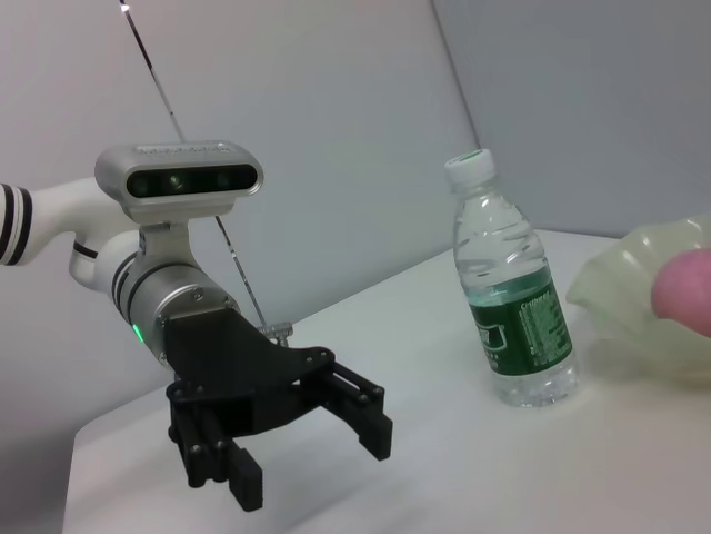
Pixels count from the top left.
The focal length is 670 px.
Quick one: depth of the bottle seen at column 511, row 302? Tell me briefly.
The bottle seen at column 511, row 302 sits about 44.2 centimeters away.
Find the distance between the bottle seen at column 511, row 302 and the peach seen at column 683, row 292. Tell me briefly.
~11.5 centimeters
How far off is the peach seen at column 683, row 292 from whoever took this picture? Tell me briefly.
Looks like 45.0 centimeters.
